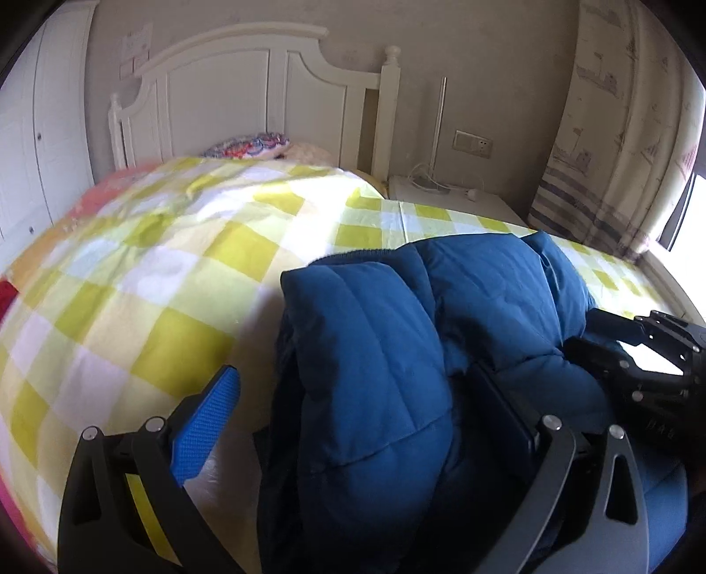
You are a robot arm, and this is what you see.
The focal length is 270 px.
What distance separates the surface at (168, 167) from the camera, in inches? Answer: 15.0 in
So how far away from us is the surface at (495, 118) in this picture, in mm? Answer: 861 mm
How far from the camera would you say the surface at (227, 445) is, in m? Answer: 0.118 m
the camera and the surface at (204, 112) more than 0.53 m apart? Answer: yes
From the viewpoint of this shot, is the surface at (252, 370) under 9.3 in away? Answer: yes
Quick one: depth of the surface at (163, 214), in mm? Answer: 236 mm
